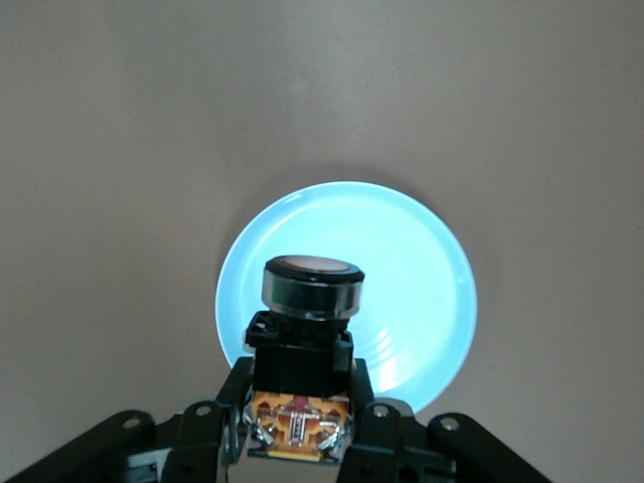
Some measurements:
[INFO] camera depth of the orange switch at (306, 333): 5.4 in
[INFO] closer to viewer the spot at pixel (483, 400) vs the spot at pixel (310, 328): the spot at pixel (310, 328)
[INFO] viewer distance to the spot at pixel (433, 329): 11.6 in
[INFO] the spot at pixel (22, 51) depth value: 10.6 in
